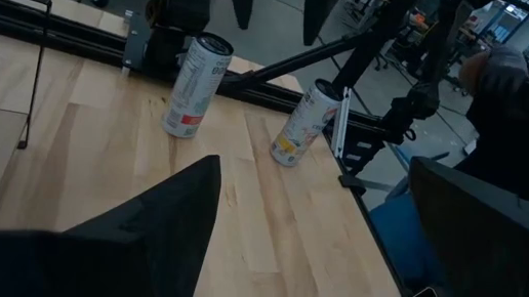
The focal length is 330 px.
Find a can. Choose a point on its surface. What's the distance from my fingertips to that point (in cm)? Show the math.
Where the fingertips would meet: pixel (322, 174), depth ≈ 11.0 cm
Can: pixel (210, 51), depth ≈ 42.9 cm
Ahead = object depth − fingertip depth = 42.9 − 11.0 = 31.9 cm
Right of the fingertips ≈ -11.4 cm
Down from the fingertips ≈ -10.2 cm
Total distance = √(ahead² + right² + down²) = √(31.9² + (-11.4)² + (-10.2)²) = 35.4 cm
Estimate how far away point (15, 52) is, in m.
0.472
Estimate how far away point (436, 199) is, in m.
0.091
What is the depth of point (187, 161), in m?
0.481
